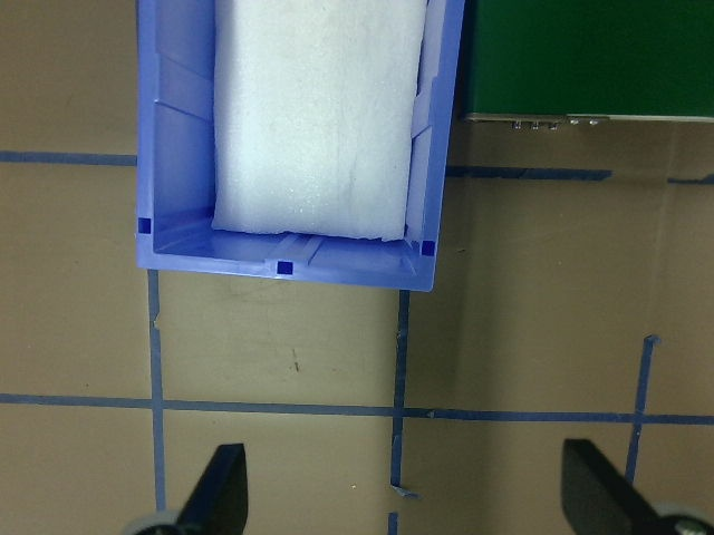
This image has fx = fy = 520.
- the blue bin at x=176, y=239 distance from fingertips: 11 inches.
